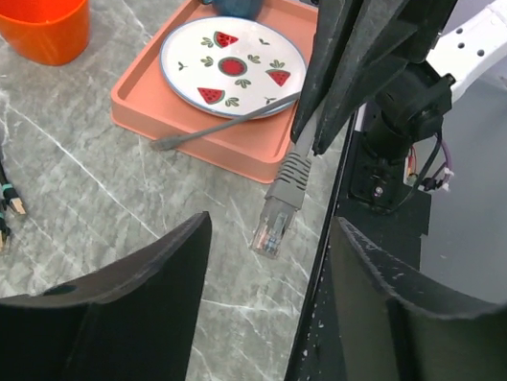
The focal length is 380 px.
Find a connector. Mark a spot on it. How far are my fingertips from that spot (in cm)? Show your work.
Where the fingertips would meet: at (269, 224), depth ≈ 14.9 cm
Connector: at (284, 197), depth ≈ 14.3 cm
Ahead = object depth − fingertip depth = 14.3 − 14.9 = -0.6 cm
Right of the fingertips ≈ 0.6 cm
Down from the fingertips ≈ -1.1 cm
Straight-line distance = √(ahead² + right² + down²) = √((-0.6)² + 0.6² + (-1.1)²) = 1.4 cm
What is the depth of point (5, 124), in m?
0.441
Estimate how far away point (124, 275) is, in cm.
8.5
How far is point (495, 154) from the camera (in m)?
0.590
